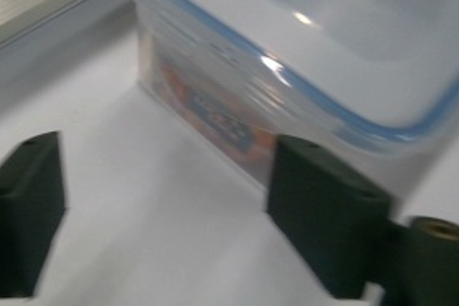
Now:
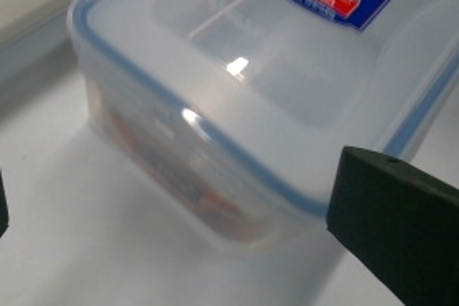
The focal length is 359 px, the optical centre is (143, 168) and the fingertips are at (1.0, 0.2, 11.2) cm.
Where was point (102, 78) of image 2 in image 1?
[159, 20]
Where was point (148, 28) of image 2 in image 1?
out of view
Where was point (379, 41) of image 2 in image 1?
out of view
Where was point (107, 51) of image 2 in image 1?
out of view
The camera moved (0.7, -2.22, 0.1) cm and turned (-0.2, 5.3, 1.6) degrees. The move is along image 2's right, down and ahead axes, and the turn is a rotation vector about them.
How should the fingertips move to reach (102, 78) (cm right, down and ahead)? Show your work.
Match in image 1: (159, 20)
Lens distortion: small
With the camera's turn undone = (159, 20) rotated by (0.2, -5.3, -1.6) degrees = (122, 19)
Shift in y = 19 - 78 = -59 px
Pixels from centre = 19 - 168 = -149 px
Depth = (focal length · move down - pixels from centre · move ahead) / shift = (359 · (-2.22) - (-149) · 0.1) / (-59) = (-796.98 - (-14.9)) / (-59) = -782.08 / (-59) = 13.3 cm
Right of the camera = (x - centre x) · depth / focal length = (102 - 143) · 13.3 / 359 = -1.5 cm
Down from the camera = (y - centre y) · depth / focal length = (78 - 168) · 13.3 / 359 = -3.3 cm
Offset = (right, down, depth) - fingertips = (-1.5, -3.3, 13.3) - (1.0, 0.2, 11.2) = (-2.5, -3.5, 2.1) cm
If I closed now, would that point be between the fingertips? no
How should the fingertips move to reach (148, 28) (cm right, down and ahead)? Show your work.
Match in image 1: out of view, so can't triangulate
Depth by eye ≈ 13.0 cm
Right of the camera = (x - centre x) · depth / focal length = (148 - 143) · 13.0 / 359 = 0.2 cm
Down from the camera = (y - centre y) · depth / focal length = (28 - 168) · 13.0 / 359 = -5.1 cm
Offset = (right, down, depth) - fingertips = (0.2, -5.1, 13.0) - (1.0, 0.2, 11.2) = (-0.8, -5.3, 1.8) cm
If I closed now, would that point be between the fingertips? no
